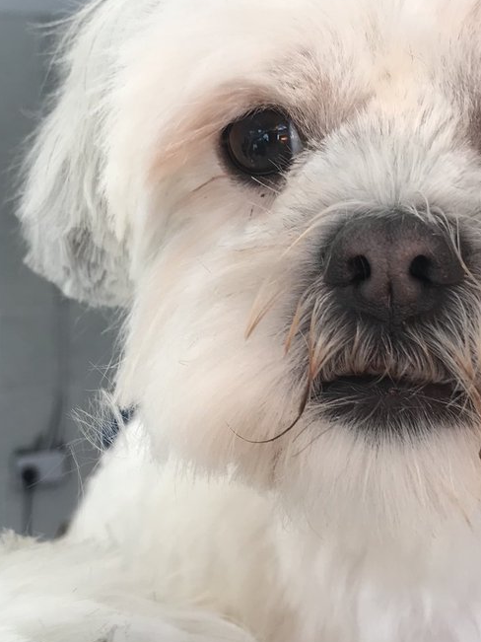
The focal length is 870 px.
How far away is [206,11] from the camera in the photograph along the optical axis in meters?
0.59

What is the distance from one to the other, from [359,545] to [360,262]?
260 millimetres

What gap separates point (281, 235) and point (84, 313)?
6.10 ft

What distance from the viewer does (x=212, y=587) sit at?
0.74 meters

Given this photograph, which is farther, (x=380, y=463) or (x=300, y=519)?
(x=300, y=519)

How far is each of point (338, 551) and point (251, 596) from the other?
0.10 m

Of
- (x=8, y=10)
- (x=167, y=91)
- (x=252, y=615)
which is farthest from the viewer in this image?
(x=8, y=10)

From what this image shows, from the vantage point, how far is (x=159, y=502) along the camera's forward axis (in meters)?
0.82

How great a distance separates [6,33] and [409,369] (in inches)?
77.7

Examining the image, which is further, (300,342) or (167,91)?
(167,91)

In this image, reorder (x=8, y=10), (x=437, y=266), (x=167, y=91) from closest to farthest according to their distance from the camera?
(x=437, y=266), (x=167, y=91), (x=8, y=10)

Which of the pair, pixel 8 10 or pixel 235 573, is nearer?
pixel 235 573

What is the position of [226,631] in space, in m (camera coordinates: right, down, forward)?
(-0.01, 0.24, 0.67)

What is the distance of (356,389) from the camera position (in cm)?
52

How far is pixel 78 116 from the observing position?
31.2 inches

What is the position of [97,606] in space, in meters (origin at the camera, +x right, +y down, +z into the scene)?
(-0.10, 0.19, 0.59)

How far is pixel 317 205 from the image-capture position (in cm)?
57

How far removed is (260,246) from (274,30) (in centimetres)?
14

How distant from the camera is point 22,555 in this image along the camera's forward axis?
656 millimetres

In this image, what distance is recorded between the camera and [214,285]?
1.84 ft

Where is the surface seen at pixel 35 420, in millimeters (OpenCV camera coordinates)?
(-559, 272, 2355)

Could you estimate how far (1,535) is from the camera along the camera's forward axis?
0.74 metres

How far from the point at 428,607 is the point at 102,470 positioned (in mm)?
459
